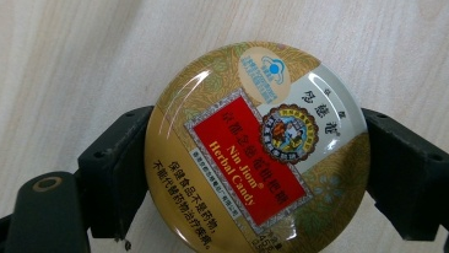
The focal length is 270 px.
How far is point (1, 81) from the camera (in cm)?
10.5
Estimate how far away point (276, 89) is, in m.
0.07
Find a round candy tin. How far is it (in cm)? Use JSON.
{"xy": [258, 139], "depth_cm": 7.3}
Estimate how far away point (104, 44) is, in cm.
10.7
